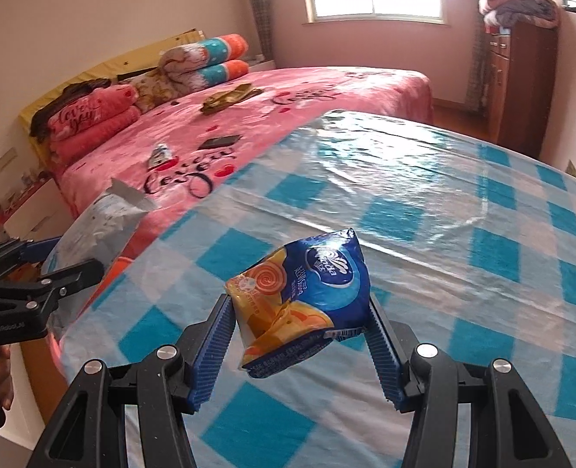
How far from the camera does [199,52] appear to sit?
1586mm

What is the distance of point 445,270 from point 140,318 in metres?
0.270

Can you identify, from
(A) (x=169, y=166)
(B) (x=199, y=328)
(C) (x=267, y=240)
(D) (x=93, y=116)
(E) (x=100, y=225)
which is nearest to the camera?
(B) (x=199, y=328)

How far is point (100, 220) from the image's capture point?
0.171 meters

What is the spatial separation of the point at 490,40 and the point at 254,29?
2.504 meters

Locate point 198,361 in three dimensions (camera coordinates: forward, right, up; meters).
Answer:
(0.071, -0.027, -0.038)

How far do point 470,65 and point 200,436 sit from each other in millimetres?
2807

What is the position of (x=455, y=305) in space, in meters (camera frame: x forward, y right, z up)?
(0.173, 0.128, -0.056)

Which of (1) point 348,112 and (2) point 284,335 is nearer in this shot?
(2) point 284,335

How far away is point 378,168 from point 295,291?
0.265m

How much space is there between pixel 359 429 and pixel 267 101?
1.131m

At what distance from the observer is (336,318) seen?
0.093 meters

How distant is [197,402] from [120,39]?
106.01 inches

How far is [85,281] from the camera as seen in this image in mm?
145

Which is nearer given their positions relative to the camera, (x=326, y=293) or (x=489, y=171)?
(x=326, y=293)

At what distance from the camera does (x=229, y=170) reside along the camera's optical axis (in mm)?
601

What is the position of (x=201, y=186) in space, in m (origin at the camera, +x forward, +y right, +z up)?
(0.566, -0.191, 0.105)

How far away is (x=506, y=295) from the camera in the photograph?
6.51 inches

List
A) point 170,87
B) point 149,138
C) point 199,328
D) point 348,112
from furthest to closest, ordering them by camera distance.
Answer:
point 170,87 → point 149,138 → point 348,112 → point 199,328

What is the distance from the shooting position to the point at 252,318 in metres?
0.104

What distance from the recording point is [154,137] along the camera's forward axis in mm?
1056

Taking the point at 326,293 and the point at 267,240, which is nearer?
the point at 326,293

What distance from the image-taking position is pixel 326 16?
7.040ft
